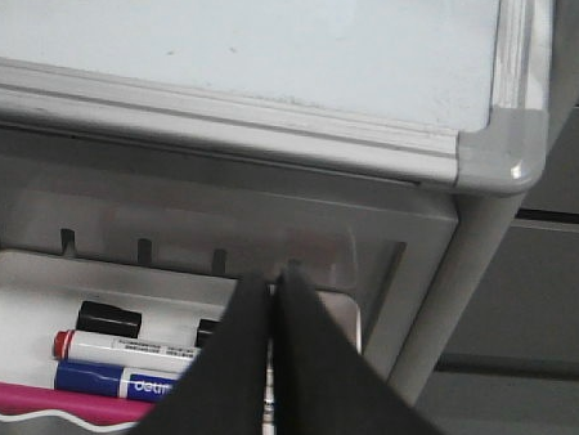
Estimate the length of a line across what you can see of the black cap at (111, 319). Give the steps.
Physical span ≈ 3.2 cm
Endpoints: (79, 315), (140, 324)
Span in pixels = sqrt((140 - 79)^2 + (324 - 315)^2) = 62 px
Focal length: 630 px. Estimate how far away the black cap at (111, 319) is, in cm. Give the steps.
Distance from the camera = focal length * physical span / span in pixels = 630 * 3.2 / 62 = 32.5 cm
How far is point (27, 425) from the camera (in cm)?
28.7
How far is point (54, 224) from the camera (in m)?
0.330
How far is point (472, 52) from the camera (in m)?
0.235
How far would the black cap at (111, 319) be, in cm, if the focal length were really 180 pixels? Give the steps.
Distance from the camera = focal length * physical span / span in pixels = 180 * 3.2 / 62 = 9.3 cm
